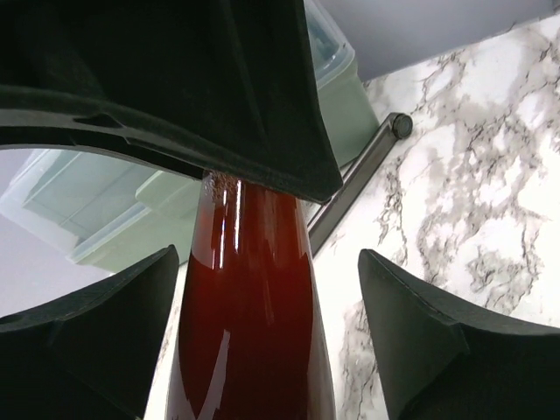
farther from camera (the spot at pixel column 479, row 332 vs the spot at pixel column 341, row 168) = spot at pixel column 341, row 168
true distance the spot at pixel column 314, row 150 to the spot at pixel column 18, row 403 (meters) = 0.098
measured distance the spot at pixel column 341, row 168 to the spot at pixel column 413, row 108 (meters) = 0.104
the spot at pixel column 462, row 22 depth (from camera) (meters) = 0.415
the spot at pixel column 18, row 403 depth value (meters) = 0.065
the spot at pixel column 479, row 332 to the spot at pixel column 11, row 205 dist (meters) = 0.489
